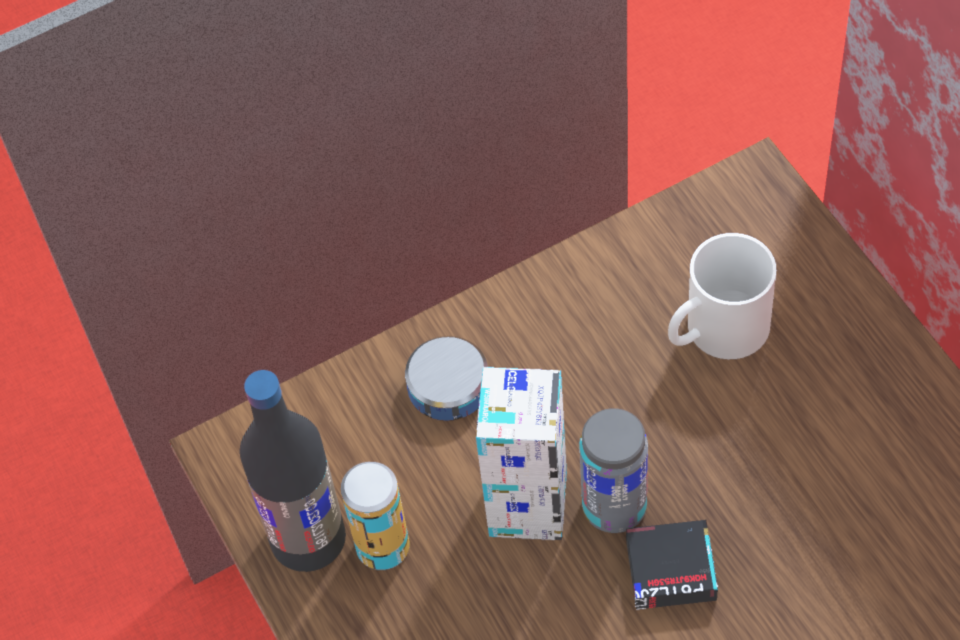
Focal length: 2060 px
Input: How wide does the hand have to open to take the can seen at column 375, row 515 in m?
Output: The real-world width of the can seen at column 375, row 515 is close to 0.05 m.
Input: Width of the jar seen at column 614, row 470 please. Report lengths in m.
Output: From the image, the width of the jar seen at column 614, row 470 is estimated at 0.06 m.
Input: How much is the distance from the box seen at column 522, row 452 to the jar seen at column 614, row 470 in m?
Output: The distance separating the box seen at column 522, row 452 and the jar seen at column 614, row 470 is roughly 0.10 m.
